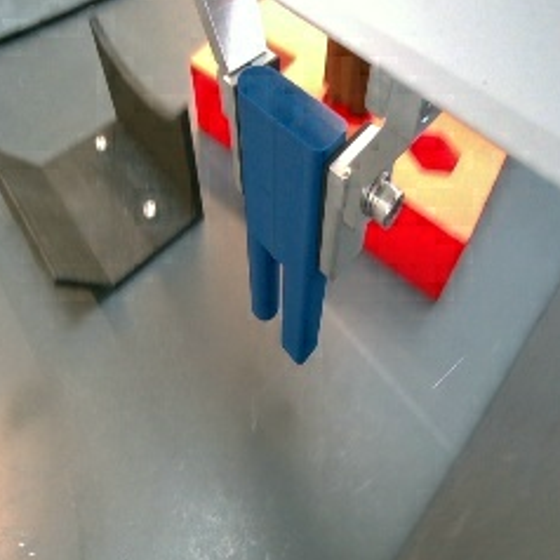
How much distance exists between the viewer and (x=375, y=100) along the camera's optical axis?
0.312 feet

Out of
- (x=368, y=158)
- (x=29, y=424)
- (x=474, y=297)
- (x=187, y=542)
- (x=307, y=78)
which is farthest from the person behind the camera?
(x=307, y=78)

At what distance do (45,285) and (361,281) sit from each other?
0.726 feet

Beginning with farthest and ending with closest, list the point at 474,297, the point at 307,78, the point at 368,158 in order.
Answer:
1. the point at 307,78
2. the point at 474,297
3. the point at 368,158

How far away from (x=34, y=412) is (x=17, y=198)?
0.11 metres

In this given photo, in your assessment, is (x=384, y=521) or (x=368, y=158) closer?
(x=368, y=158)

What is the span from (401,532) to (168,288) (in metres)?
0.18

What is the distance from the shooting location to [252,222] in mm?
151

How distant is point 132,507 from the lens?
19.4 centimetres

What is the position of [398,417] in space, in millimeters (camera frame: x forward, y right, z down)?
(219, 71, 62)

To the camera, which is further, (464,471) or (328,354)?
(328,354)

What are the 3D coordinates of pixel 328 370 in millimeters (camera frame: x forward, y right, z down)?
(232, 30, 43)

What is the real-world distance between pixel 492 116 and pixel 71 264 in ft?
0.78

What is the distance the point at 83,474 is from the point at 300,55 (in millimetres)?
267

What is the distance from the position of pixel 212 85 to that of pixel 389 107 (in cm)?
22.8

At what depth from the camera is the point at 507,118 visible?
64mm

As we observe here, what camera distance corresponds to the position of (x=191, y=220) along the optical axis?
275mm

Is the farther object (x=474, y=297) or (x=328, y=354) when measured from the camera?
(x=474, y=297)

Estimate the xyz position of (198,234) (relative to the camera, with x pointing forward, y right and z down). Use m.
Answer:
(0.276, -0.061, -0.026)

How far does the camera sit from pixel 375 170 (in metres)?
0.10

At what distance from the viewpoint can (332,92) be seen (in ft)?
0.85

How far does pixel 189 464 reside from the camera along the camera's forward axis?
0.20 m

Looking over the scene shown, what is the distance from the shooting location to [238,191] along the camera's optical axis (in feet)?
0.97
